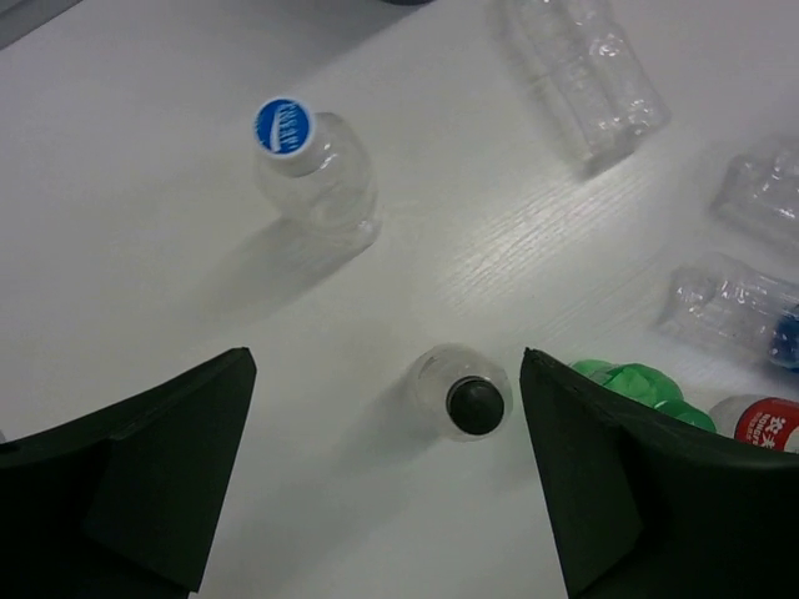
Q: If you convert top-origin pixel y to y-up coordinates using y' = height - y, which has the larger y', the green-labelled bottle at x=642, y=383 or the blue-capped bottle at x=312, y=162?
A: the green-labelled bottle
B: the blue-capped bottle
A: B
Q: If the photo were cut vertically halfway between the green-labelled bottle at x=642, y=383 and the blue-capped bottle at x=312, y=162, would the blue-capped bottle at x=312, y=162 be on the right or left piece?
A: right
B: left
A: B
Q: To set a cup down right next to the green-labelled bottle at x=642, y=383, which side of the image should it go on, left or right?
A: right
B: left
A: A
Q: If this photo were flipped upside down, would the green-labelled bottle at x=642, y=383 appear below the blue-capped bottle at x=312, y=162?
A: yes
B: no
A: B
